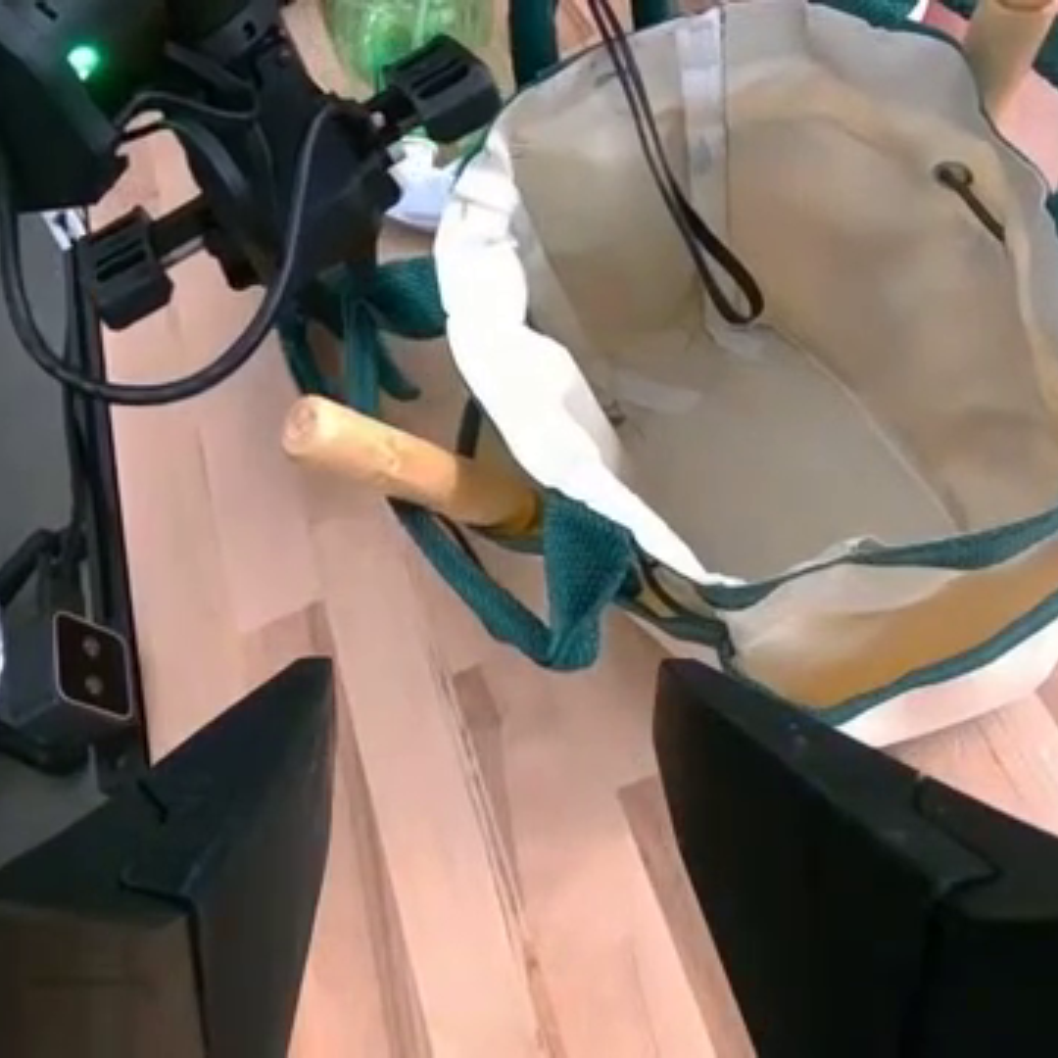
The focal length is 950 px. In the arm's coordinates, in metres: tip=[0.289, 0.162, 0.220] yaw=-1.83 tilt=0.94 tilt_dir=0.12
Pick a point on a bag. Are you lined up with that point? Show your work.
Bag: pixel (836, 471)
Spot straight below the gripper: (794, 905)
Error right in the image: about 0.040 m
Error up in the image: about 0.146 m
Image right, in the arm's axes = (cos(yaw), sin(yaw)) = (cos(-1.83), sin(-1.83)) = (-0.256, -0.967)
Image up, in the arm's axes = (-sin(yaw), cos(yaw)) = (0.967, -0.256)
Move = error right * image right + error up * image up = 0.040 * (-0.256, -0.967) + 0.146 * (0.967, -0.256) = (0.131, -0.076) m
Goal = tip + move = (0.289, 0.162) + (0.131, -0.076) = (0.420, 0.086) m
Distance to move = sqrt(0.131^2 + (-0.076)^2) = 0.151 m
Lined up (within 0.02 m)? 0.151 >= 0.02, so no
